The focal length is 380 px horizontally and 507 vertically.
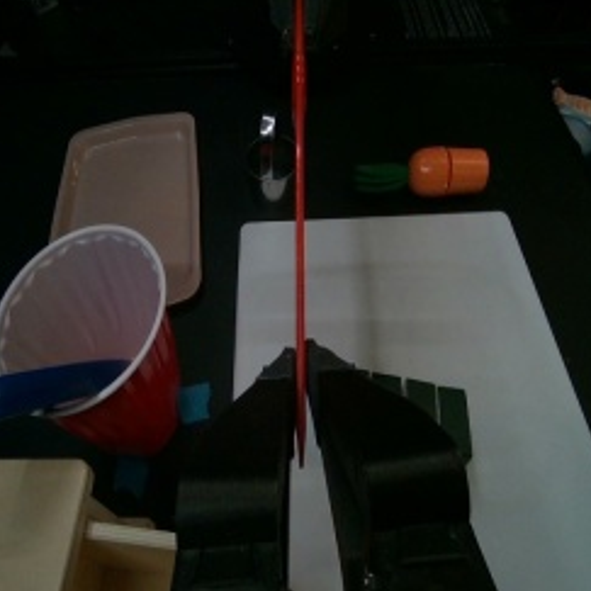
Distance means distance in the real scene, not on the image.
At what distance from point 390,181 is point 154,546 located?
30.0 cm

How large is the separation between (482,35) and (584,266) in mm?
285

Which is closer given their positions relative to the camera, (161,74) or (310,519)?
(310,519)

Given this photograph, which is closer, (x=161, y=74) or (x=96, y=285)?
(x=96, y=285)

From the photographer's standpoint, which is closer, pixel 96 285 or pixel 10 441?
pixel 96 285

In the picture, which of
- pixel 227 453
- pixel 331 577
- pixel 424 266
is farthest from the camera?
pixel 424 266

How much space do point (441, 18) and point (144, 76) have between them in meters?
0.406

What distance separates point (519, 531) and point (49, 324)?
0.982 ft

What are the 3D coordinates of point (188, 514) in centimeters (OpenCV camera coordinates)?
(-2.0, 3.1, 7.0)

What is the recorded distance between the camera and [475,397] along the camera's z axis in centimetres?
27.3

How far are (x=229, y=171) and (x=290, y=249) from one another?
0.349ft

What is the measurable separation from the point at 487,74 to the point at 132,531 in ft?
1.728

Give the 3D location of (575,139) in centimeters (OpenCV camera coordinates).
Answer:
(30.7, -12.8, 41.1)

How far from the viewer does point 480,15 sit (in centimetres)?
51.6

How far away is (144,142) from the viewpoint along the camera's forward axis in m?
0.413

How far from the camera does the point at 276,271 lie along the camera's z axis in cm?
32.9

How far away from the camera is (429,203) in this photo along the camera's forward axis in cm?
36.7

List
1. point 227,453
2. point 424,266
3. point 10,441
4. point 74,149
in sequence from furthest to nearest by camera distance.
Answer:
point 74,149 > point 424,266 > point 10,441 > point 227,453

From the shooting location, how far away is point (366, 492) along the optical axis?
0.071 metres

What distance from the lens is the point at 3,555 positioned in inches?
5.65

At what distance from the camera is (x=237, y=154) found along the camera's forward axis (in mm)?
405

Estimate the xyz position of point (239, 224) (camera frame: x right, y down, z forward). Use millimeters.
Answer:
(-53, -50, 357)

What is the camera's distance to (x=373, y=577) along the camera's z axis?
0.227 feet
